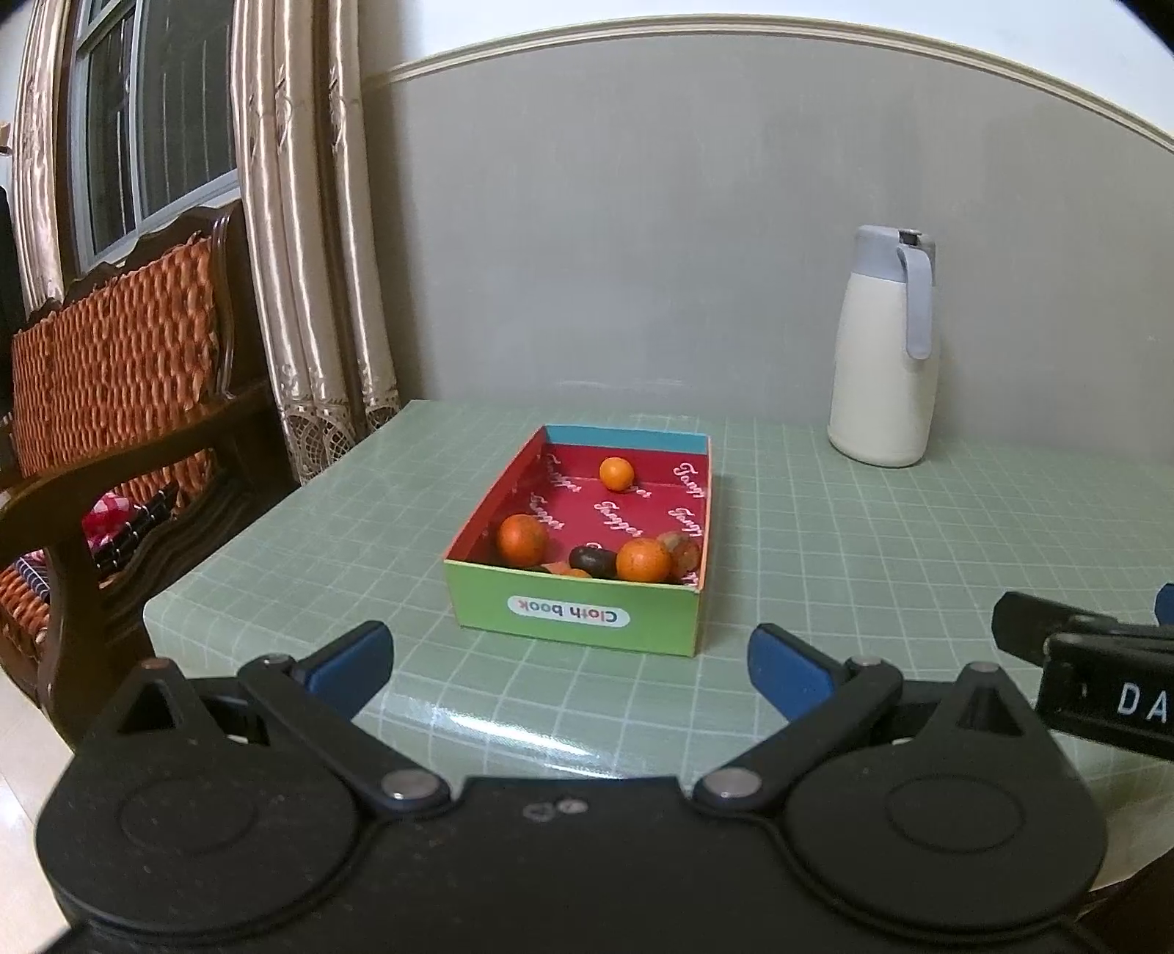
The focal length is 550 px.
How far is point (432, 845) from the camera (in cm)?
4.9
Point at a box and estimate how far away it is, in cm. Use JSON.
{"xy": [552, 478], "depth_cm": 54.1}
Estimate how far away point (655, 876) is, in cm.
4.5
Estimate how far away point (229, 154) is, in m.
0.850
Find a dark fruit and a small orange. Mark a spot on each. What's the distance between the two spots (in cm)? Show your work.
Dark fruit: pixel (596, 561), depth: about 38.2 cm
Small orange: pixel (642, 561), depth: about 36.4 cm
Offset in the image plane: about 3.0 cm
Depth offset = 38.2 - 36.4 = 1.8 cm
Total distance = sqrt(offset in the image plane^2 + depth offset^2) = sqrt(3.0^2 + 1.8^2) = 3.5 cm
